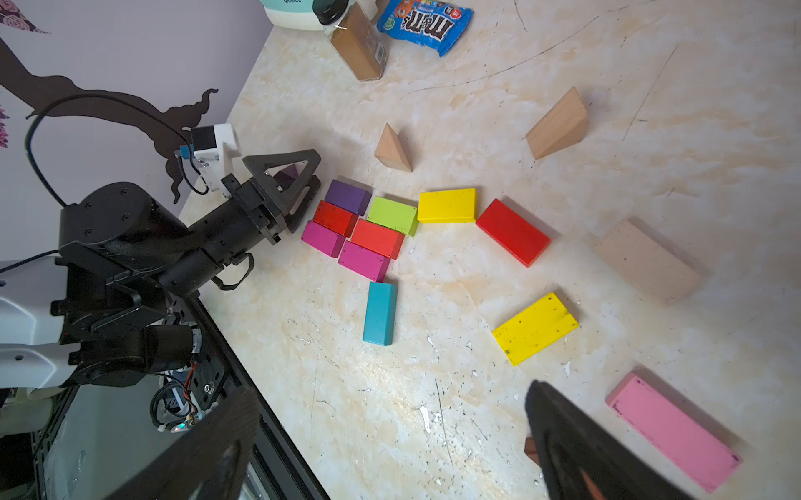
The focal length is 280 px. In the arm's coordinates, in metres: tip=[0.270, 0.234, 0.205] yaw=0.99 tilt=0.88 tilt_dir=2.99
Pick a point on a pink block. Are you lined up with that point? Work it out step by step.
Pink block: pixel (673, 433)
Where the gripper would land if it went straight down: (488, 361)
Error right in the image ≈ 0.116 m
Error up in the image ≈ -0.036 m
Image right, in the arm's axes = (cos(yaw), sin(yaw)) = (cos(0.99), sin(0.99)) = (0.549, 0.836)
Image up, in the arm's axes = (-sin(yaw), cos(yaw)) = (-0.836, 0.549)
Move = error right × image right + error up × image up = 0.116 × (0.549, 0.836) + (-0.036) × (-0.836, 0.549) = (0.094, 0.077) m
Target = tip + move = (0.270, 0.234) + (0.094, 0.077) = (0.364, 0.311) m
Distance to move = √(0.094² + 0.077²) = 0.122 m
Lined up (within 0.02 m)? 0.122 ≥ 0.02, so no
